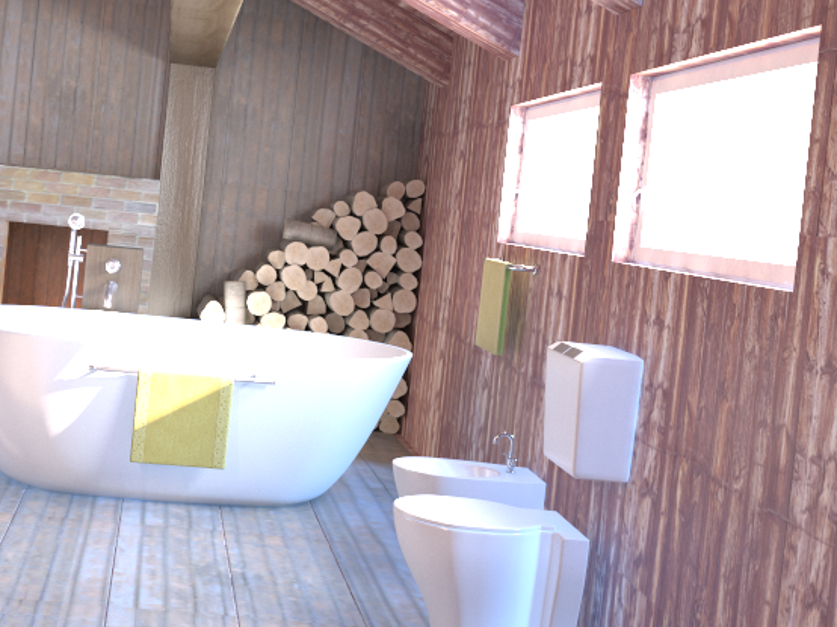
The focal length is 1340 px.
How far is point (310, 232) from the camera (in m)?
7.463
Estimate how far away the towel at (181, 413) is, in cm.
514.7
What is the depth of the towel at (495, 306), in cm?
530.9
